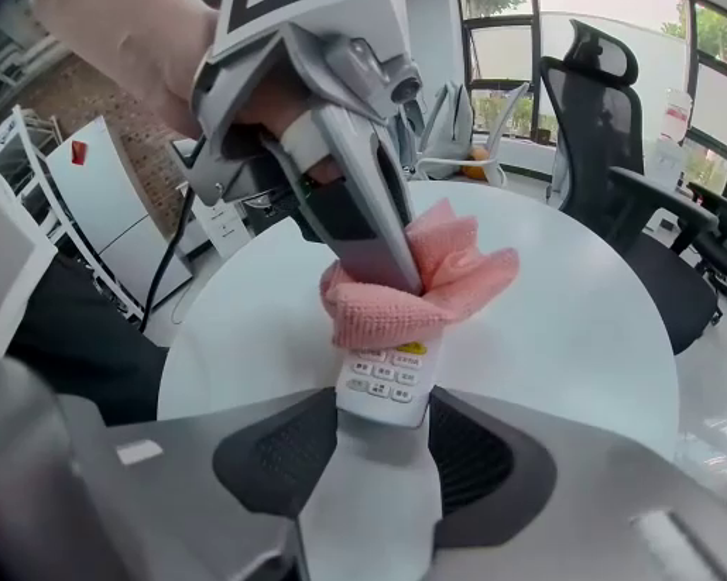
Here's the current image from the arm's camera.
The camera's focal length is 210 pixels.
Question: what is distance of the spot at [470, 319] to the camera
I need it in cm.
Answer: about 14.6 centimeters

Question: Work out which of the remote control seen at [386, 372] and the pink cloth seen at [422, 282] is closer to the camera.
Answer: the remote control

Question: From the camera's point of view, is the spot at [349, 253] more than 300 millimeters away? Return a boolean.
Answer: false

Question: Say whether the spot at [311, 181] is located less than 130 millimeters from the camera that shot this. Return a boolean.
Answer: true

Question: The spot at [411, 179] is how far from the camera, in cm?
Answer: about 96.5 centimeters

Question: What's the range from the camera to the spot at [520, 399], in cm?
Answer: about 9.9 centimeters

